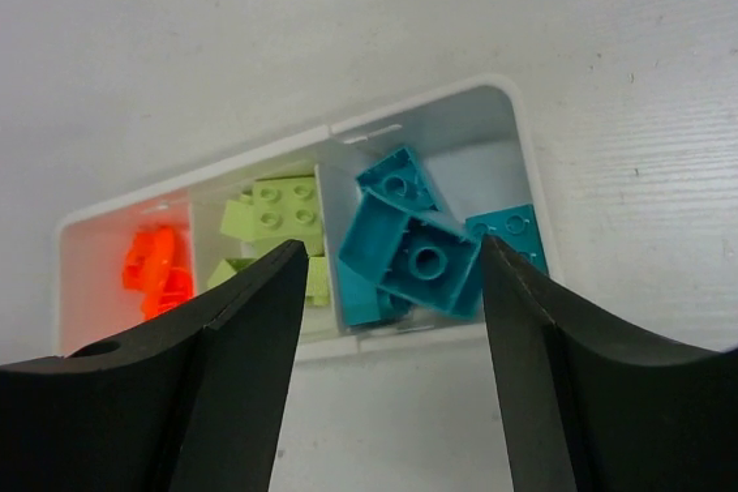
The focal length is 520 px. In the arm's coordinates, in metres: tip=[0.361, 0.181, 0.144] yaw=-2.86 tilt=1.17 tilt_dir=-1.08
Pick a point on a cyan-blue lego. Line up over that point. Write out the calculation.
Cyan-blue lego: at (514, 225)
Spot straight below the gripper: (504, 274)
Offset right in the image ~ 0.012 m
Offset up in the image ~ 0.019 m
Image right, in the arm's axes = (cos(yaw), sin(yaw)) = (cos(-2.86), sin(-2.86)) = (-0.961, -0.278)
Image up, in the arm's axes = (-sin(yaw), cos(yaw)) = (0.278, -0.961)
Move = offset right * image right + offset up * image up = 0.012 * (-0.961, -0.278) + 0.019 * (0.278, -0.961) = (-0.006, -0.022) m
New position = tip + move = (0.361, 0.181) + (-0.006, -0.022) = (0.355, 0.159) m
Length of the move = sqrt((-0.006)**2 + (-0.022)**2) = 0.023 m
Already lined up (within 0.02 m)? 0.023 >= 0.02, so no
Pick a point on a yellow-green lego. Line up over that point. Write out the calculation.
Yellow-green lego: at (284, 204)
Spot straight below the gripper: (504, 274)
Offset right in the image ~ -0.093 m
Offset up in the image ~ 0.034 m
Image right, in the arm's axes = (cos(yaw), sin(yaw)) = (cos(-2.86), sin(-2.86)) = (-0.961, -0.278)
Image up, in the arm's axes = (-sin(yaw), cos(yaw)) = (0.278, -0.961)
Move = offset right * image right + offset up * image up = -0.093 * (-0.961, -0.278) + 0.034 * (0.278, -0.961) = (0.099, -0.007) m
New position = tip + move = (0.361, 0.181) + (0.099, -0.007) = (0.460, 0.174) m
Length of the move = sqrt(0.099**2 + (-0.007)**2) = 0.099 m
Already lined up (within 0.02 m)? 0.099 >= 0.02, so no
